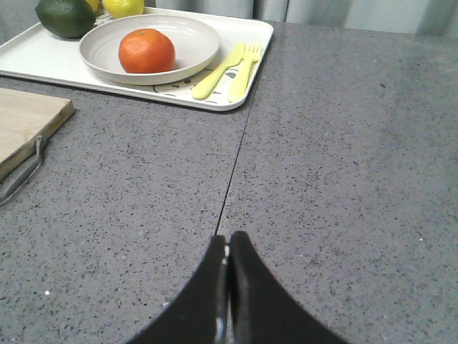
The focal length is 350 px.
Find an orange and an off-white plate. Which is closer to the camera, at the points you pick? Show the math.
Orange: pixel (147, 50), depth ≈ 44.1 cm
Off-white plate: pixel (195, 39), depth ≈ 58.2 cm
Depths: 44.1 < 58.2
Answer: orange
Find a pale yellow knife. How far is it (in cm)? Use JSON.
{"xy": [201, 91], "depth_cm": 45.7}
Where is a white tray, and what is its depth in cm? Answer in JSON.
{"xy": [36, 55], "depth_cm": 53.2}
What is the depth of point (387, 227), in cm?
31.4
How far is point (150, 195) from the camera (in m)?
0.34
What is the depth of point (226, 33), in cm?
60.4
